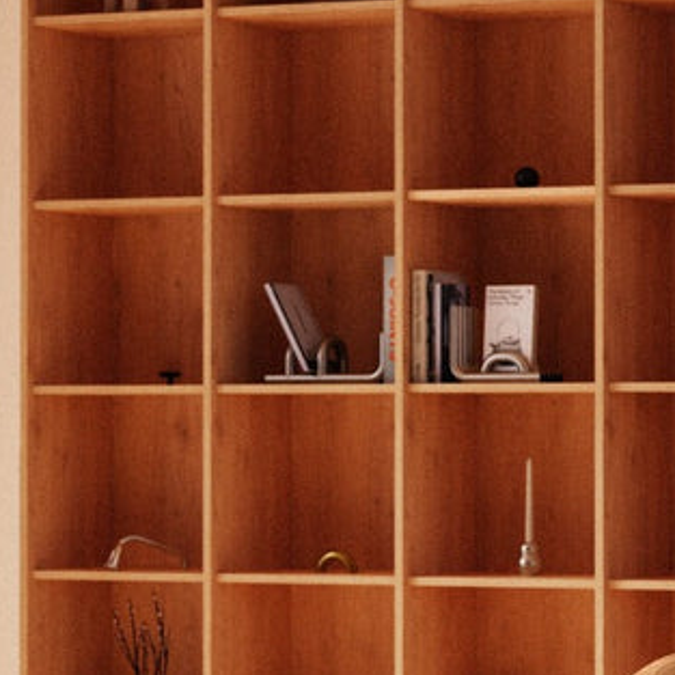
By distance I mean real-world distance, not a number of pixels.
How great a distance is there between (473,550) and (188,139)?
128cm

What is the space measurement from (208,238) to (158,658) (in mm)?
1110

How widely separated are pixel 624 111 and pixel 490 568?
1.17m

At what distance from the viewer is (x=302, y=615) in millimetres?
7133

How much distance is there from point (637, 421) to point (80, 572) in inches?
54.8

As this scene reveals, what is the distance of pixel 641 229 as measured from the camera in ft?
21.9

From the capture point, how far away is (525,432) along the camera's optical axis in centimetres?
693

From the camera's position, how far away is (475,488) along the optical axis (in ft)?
22.9

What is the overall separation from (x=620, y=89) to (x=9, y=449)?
1.72m

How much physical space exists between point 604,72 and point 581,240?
54cm

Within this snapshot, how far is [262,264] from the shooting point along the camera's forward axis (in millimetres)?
7057

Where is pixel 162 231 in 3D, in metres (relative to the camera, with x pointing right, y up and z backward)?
(-0.44, 0.27, -7.30)

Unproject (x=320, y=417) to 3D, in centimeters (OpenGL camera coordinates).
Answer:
(-4, -20, -714)

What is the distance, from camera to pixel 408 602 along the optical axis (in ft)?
21.7

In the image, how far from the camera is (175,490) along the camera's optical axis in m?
7.22

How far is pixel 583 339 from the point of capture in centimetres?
685

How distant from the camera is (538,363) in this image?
6.77 m

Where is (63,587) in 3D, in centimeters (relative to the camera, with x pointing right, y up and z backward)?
(-68, -62, -709)
